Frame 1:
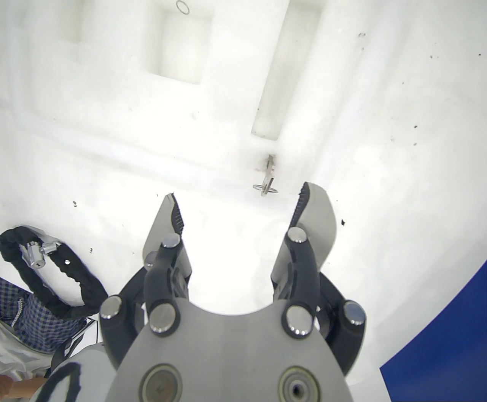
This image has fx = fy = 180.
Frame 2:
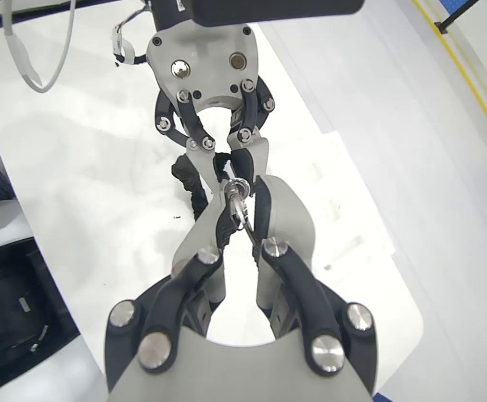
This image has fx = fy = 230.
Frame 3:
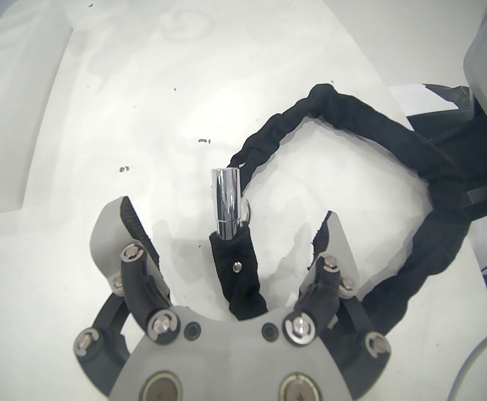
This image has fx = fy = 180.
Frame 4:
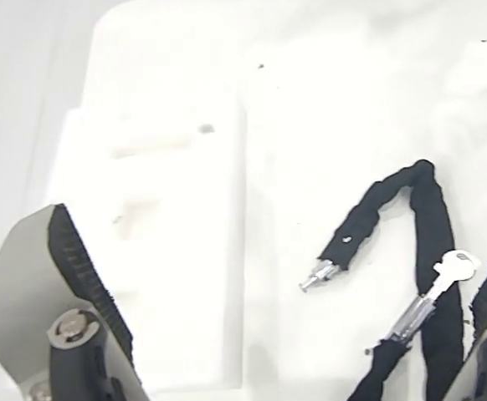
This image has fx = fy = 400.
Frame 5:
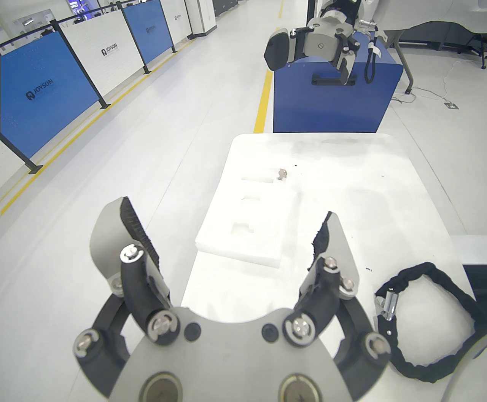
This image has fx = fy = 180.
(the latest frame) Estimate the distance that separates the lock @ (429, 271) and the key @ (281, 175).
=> 38.8 cm
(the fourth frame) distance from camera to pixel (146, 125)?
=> 45.6 cm
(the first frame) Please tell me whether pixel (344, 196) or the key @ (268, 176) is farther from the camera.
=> pixel (344, 196)
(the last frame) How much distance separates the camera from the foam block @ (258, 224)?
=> 44.7 cm
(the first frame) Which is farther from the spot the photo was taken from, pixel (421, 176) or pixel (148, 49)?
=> pixel (421, 176)
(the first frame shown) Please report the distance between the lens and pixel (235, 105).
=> 13.9 cm
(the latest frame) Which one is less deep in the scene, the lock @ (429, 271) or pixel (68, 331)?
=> the lock @ (429, 271)
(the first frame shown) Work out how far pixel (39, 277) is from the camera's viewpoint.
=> 34.3 cm
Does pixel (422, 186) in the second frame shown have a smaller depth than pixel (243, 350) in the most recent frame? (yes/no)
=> no
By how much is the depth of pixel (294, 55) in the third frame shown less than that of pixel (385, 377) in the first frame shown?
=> 7.6 cm
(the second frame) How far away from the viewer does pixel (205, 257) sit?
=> 8.6 cm
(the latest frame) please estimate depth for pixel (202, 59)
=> 368.3 cm
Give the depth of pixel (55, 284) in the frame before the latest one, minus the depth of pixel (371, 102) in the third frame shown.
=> -8.4 cm
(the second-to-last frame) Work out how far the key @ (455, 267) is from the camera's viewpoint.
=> 30.6 cm
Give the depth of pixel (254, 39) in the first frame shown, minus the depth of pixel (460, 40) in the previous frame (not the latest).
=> -30.0 cm
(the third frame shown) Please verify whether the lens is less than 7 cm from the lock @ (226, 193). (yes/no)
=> no
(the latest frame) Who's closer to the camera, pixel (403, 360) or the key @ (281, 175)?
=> pixel (403, 360)
